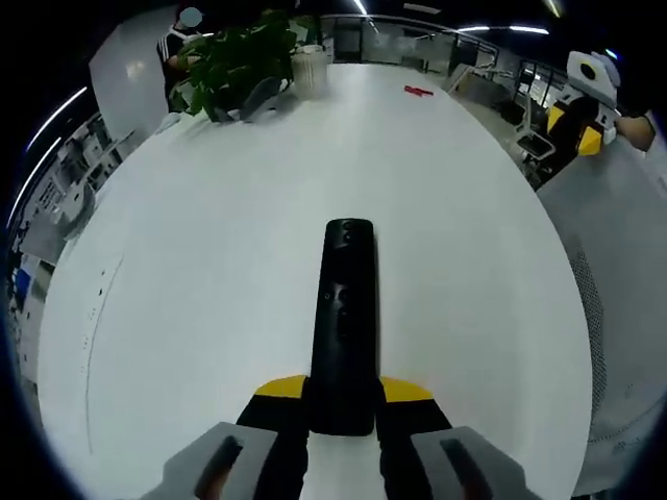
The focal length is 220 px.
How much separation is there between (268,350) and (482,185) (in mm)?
293

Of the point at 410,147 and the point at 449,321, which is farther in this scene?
the point at 410,147

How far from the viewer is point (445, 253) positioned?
0.175m

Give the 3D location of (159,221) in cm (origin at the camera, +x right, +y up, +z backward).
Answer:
(-24.3, 6.2, -20.9)

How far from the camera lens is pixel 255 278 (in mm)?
165

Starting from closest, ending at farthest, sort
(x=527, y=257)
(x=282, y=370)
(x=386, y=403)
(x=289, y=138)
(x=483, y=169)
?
(x=386, y=403), (x=282, y=370), (x=527, y=257), (x=483, y=169), (x=289, y=138)

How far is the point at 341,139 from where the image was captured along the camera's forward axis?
0.278m

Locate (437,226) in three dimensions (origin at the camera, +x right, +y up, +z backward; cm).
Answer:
(8.7, 3.9, -19.0)

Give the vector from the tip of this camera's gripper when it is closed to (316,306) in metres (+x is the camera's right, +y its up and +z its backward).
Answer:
(-0.017, 0.023, -0.029)

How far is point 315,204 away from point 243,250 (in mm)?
80

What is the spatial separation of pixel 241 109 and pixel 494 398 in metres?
0.541

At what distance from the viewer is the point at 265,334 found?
0.142m

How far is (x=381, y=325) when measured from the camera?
146 millimetres

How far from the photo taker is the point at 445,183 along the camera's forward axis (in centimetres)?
22.4

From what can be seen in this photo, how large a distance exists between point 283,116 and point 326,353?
0.430 metres

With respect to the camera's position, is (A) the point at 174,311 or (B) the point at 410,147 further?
(B) the point at 410,147

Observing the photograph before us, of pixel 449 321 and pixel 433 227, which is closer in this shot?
pixel 449 321

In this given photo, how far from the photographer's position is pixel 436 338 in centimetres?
13.9

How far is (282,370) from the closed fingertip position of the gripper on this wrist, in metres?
0.042

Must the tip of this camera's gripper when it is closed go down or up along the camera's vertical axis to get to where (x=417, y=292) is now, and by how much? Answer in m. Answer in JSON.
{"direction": "up", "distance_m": 0.032}

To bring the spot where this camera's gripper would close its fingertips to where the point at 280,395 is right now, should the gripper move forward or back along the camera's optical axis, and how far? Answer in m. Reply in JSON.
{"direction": "back", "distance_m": 0.046}

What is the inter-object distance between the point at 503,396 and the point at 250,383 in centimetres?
18.4

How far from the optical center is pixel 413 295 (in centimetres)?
15.6

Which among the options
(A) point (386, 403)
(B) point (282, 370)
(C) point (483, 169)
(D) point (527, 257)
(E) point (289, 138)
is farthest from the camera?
(E) point (289, 138)

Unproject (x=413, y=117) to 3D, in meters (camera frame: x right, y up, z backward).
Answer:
(0.133, 0.291, -0.337)

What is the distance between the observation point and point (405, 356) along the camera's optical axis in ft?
0.439

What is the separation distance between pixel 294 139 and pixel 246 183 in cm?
11.7
